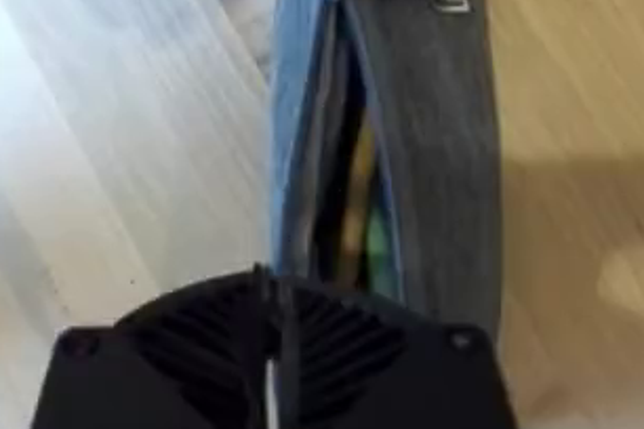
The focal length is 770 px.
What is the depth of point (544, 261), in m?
0.320
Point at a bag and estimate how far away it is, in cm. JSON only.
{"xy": [428, 104], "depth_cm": 25.1}
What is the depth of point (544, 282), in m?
0.320
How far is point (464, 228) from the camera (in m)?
0.252
